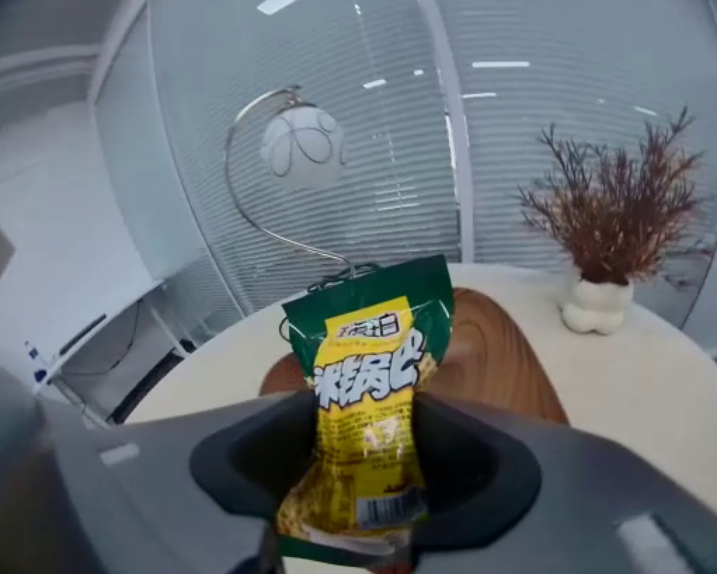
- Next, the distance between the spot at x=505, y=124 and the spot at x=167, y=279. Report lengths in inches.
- 77.3 in.
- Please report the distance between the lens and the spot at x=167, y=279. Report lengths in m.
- 1.247 m.
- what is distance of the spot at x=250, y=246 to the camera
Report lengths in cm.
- 81.4 cm.
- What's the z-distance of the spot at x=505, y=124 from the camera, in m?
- 0.353 m.
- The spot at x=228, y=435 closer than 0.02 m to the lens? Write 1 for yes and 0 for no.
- 0
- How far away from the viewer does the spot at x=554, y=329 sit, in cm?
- 23.5 cm.
